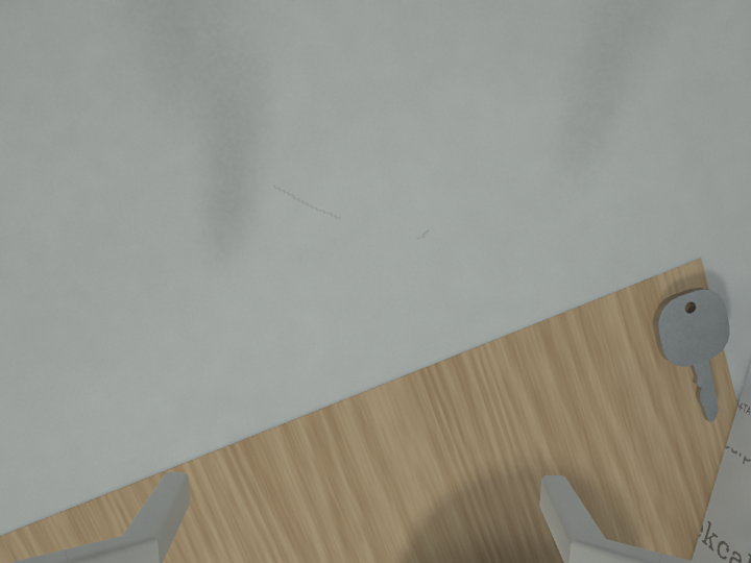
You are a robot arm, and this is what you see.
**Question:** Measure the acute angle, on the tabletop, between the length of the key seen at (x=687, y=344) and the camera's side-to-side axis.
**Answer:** 74 degrees

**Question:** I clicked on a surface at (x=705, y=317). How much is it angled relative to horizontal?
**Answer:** 0 degrees

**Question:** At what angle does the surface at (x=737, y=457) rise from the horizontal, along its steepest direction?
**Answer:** 90 degrees

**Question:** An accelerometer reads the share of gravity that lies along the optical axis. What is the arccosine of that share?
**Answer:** 14 degrees

